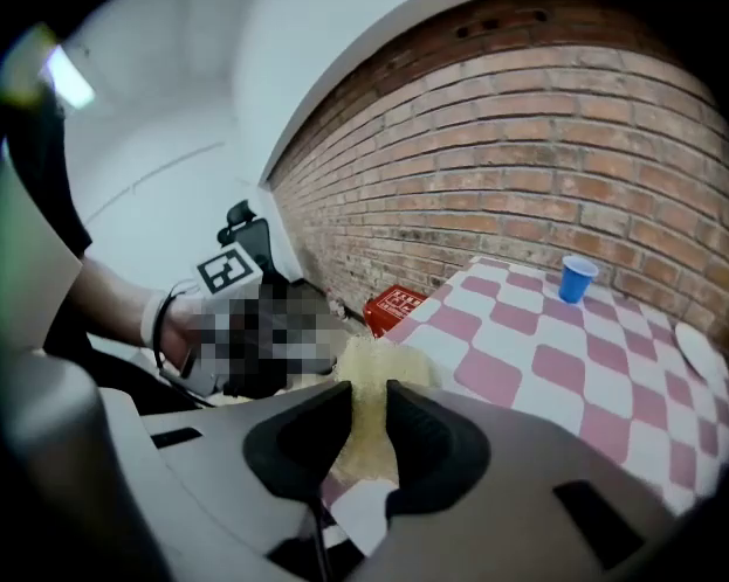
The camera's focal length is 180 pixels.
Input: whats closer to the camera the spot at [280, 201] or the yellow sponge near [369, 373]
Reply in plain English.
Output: Of the spot at [280, 201] and the yellow sponge near [369, 373], nearest the camera position is the yellow sponge near [369, 373].
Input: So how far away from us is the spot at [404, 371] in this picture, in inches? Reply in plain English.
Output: The range from the camera to the spot at [404, 371] is 4.7 in.
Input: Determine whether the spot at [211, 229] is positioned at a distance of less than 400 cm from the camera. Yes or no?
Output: yes
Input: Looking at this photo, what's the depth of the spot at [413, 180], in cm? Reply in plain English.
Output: The camera sees the spot at [413, 180] at a depth of 53.4 cm.
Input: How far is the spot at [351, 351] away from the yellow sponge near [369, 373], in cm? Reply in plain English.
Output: A straight line from the spot at [351, 351] to the yellow sponge near [369, 373] would be 2.0 cm long.
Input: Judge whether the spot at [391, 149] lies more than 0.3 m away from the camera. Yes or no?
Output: yes
